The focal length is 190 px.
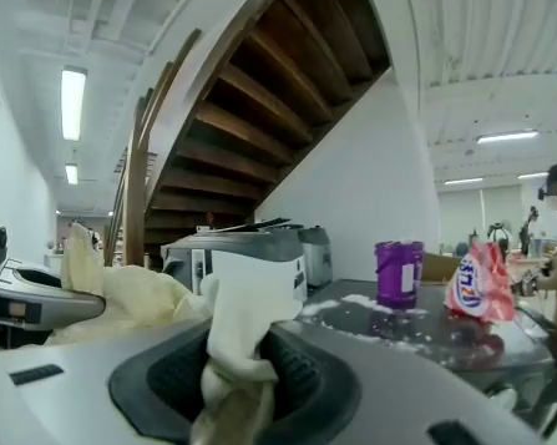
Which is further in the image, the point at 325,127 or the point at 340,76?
the point at 325,127

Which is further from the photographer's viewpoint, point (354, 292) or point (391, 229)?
point (391, 229)

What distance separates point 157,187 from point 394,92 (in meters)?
2.137

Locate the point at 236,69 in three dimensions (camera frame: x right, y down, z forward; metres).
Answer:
(-0.210, -0.908, 0.909)

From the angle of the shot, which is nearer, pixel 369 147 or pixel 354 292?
pixel 354 292

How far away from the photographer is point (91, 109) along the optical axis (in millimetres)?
1291

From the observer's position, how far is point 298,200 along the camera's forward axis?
1895 mm

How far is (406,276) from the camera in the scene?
525 millimetres

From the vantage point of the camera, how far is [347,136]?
1.633m

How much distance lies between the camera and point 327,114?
154.0 cm

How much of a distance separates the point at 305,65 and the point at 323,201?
1127 millimetres

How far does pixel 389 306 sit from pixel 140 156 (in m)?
1.803

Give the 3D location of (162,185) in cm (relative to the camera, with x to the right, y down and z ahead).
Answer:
(-83.1, -28.1, 118.0)

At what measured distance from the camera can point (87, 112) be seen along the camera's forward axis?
1.313m

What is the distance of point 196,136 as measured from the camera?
1170mm

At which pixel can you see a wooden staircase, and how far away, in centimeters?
(258,99), 107.8 centimeters

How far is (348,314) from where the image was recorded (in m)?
0.462

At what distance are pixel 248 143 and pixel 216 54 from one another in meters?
0.687
